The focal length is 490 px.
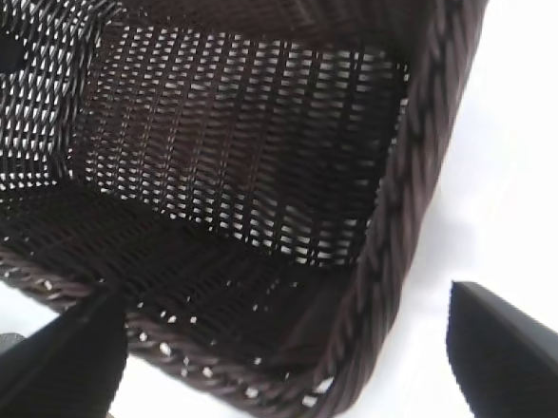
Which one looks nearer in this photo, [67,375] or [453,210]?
[67,375]

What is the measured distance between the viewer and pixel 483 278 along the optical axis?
0.820 feet

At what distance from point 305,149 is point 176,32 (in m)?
0.142

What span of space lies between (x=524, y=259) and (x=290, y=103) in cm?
16.1

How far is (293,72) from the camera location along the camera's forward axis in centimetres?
30.9

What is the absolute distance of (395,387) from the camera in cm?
26.6

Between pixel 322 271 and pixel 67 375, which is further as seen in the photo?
pixel 322 271

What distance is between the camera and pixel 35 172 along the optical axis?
1.189 feet

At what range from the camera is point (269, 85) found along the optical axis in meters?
0.317

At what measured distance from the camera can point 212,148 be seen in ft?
1.077

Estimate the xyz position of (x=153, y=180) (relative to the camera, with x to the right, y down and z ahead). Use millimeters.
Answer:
(-89, -20, 344)

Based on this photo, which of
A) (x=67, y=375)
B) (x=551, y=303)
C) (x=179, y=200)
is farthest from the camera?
(x=179, y=200)

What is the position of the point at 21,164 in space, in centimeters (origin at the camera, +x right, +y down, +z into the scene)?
(-18.6, -3.2, 35.4)

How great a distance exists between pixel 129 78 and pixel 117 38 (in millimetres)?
37

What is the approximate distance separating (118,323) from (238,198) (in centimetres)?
20.3

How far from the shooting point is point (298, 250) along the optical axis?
299mm

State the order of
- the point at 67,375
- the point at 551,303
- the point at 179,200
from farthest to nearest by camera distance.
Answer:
the point at 179,200, the point at 551,303, the point at 67,375

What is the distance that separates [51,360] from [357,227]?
0.219 meters

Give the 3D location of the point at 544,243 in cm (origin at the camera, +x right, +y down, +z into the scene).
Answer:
(13.0, 1.7, 24.3)

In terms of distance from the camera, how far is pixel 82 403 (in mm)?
99

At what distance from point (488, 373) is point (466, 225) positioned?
0.169 metres

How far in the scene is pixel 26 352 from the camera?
0.087 metres

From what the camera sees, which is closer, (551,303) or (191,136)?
(551,303)
